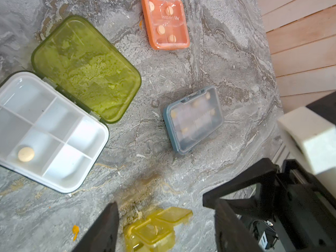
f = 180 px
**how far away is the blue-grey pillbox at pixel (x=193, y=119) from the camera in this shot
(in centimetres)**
25.9cm

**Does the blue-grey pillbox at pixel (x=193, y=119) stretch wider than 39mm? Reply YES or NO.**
YES

